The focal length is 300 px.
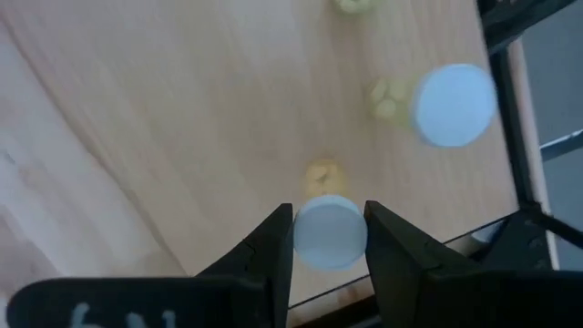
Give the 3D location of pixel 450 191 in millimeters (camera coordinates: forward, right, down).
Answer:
(168, 90, 15)

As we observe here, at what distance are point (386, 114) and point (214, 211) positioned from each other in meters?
0.104

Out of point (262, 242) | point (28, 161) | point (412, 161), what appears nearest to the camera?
point (262, 242)

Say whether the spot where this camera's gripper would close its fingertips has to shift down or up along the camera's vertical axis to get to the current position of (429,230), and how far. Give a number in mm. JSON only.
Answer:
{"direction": "down", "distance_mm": 19}

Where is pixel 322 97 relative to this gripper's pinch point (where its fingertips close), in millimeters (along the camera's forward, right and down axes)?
(39, 4, -53)

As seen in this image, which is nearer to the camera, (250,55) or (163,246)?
(250,55)

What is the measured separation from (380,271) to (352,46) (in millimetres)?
106

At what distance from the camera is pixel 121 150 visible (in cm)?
14.8

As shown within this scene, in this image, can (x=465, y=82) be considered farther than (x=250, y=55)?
No

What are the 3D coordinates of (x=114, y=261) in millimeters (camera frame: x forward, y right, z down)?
(215, -132, 70)

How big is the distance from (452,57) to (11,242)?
11.94 inches

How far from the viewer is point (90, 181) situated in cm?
19.7

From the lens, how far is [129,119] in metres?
0.144

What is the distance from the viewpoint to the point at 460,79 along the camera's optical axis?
0.091 metres

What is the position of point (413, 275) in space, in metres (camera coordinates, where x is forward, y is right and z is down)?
(0.066, 0.027, 0.025)

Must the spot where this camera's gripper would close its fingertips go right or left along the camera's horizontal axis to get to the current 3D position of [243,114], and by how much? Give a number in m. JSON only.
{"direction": "left", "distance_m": 0.036}

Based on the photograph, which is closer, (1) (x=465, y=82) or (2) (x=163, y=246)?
(1) (x=465, y=82)

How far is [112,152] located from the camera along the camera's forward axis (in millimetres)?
148

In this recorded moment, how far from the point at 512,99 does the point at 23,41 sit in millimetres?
296

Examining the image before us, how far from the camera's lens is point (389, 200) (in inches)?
6.57

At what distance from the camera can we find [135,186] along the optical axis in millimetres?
154

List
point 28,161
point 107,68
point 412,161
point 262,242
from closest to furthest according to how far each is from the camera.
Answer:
point 262,242 → point 107,68 → point 412,161 → point 28,161

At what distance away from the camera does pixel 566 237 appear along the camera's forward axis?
0.151 m

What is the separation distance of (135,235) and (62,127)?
85 mm

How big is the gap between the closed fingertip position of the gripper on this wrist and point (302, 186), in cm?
5.2

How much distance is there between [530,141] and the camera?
20.3 centimetres

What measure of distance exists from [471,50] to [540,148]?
0.137m
